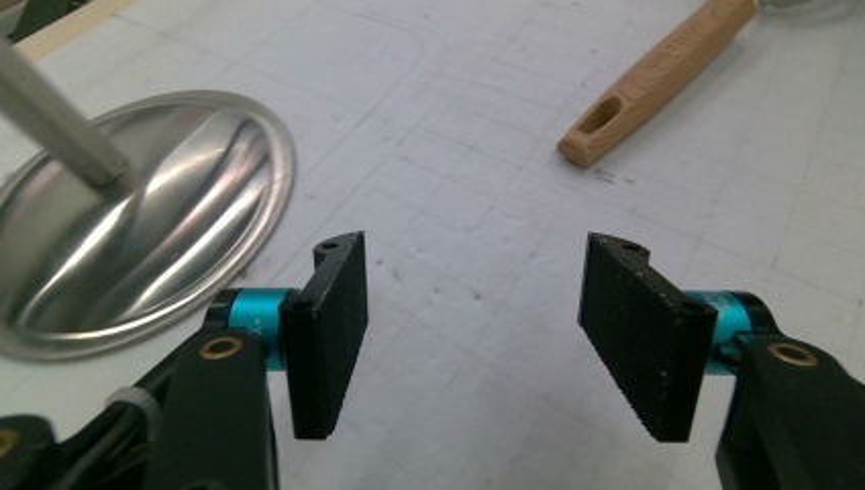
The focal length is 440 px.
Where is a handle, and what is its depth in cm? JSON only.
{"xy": [692, 45], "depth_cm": 18.9}
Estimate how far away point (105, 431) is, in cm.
6.4
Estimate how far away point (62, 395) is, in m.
0.155
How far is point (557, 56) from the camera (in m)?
0.227
